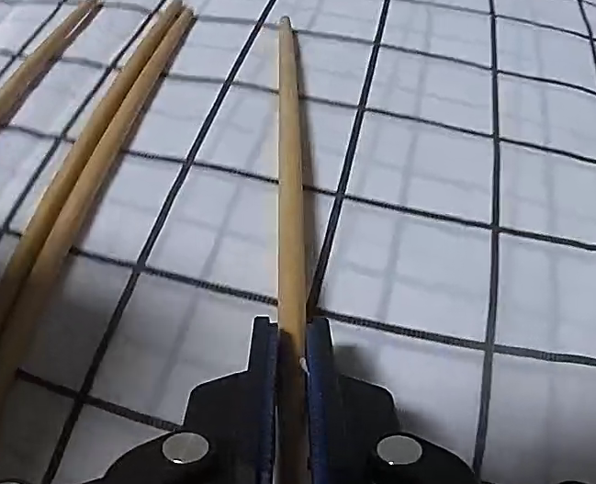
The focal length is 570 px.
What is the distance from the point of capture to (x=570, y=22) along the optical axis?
22.3 centimetres

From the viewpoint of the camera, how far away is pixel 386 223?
6.19 inches

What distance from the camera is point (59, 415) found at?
121mm

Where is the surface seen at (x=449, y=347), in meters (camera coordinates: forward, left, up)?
(0.136, -0.038, -0.027)

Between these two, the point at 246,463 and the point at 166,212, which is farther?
the point at 166,212

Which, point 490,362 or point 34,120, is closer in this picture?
point 490,362

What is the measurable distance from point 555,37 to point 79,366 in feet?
0.73

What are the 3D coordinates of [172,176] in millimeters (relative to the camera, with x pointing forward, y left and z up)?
(165, 37, 19)

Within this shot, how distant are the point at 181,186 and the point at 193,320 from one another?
4.4cm

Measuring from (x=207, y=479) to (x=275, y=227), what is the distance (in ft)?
0.30

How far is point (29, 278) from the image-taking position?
14.0cm

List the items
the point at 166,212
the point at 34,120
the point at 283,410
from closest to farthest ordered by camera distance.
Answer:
the point at 283,410 < the point at 166,212 < the point at 34,120

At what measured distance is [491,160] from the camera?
6.81 inches

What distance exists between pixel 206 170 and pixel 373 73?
0.07 meters

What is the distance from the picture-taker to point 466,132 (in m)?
0.18

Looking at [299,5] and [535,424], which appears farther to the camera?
[299,5]

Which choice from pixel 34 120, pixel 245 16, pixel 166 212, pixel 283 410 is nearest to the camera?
pixel 283 410

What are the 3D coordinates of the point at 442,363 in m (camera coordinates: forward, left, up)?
(0.133, -0.035, -0.030)

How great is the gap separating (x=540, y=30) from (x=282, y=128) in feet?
0.43

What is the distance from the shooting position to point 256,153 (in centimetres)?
17.1

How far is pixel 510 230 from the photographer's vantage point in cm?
15.7

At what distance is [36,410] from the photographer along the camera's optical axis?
4.79 inches
